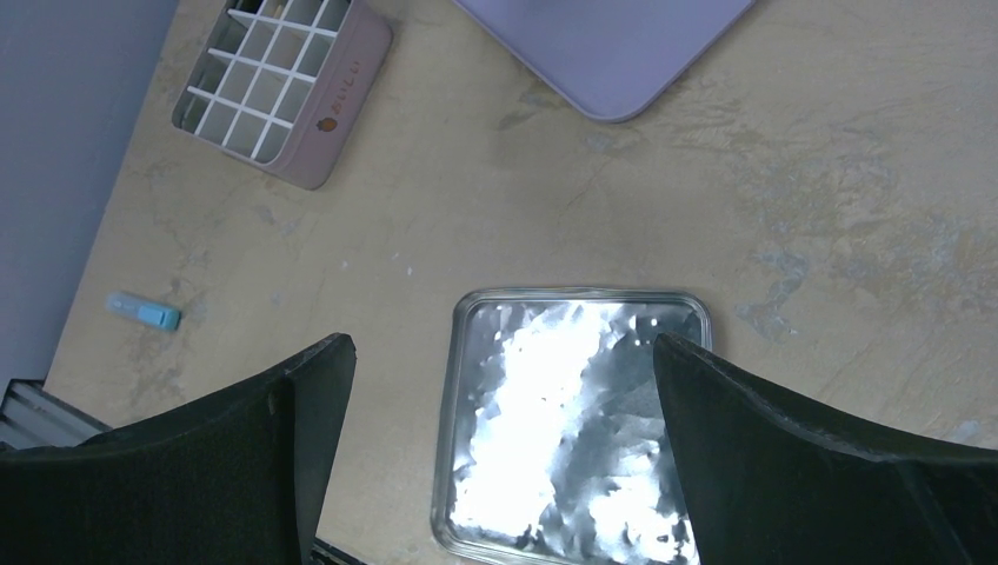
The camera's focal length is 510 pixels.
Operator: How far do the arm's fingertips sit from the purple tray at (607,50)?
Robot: 0.329 m from the fingertips.
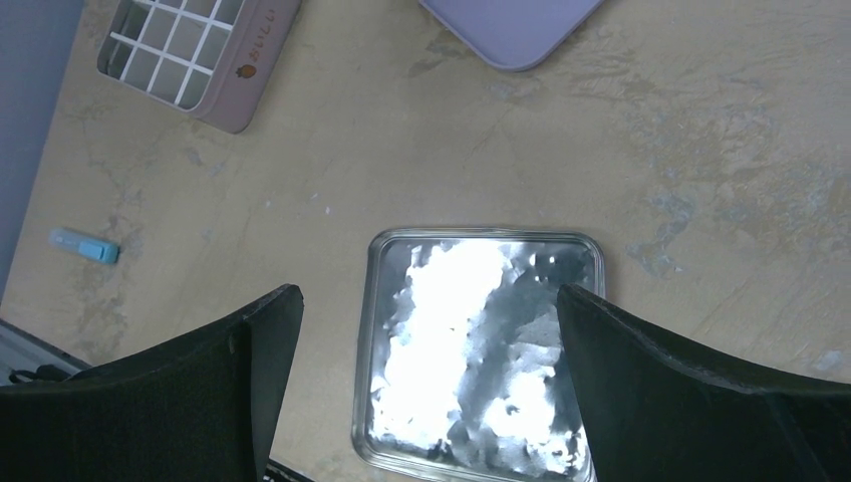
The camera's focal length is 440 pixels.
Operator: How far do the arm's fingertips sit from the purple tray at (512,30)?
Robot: 0.286 m from the fingertips.
